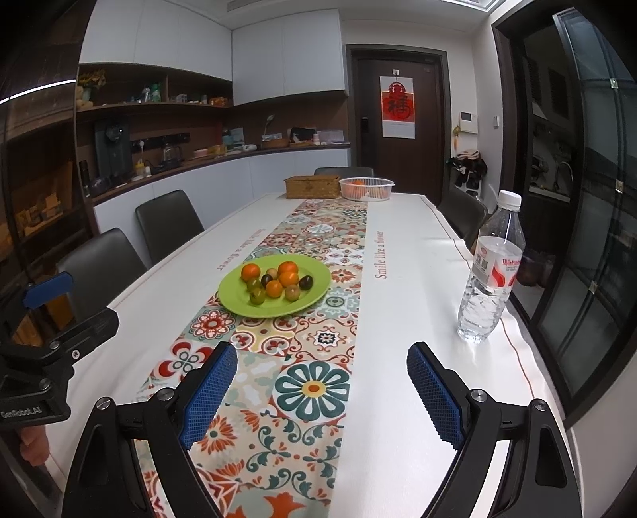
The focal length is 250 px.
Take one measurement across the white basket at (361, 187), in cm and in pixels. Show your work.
Actual size ≈ 23.1 cm
Opposite edges: (340, 189), (391, 189)
Size in pixels = 391 − 340 = 51 px
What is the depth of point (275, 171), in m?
2.04
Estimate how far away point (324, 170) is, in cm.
138.6
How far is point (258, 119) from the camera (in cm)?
203.6
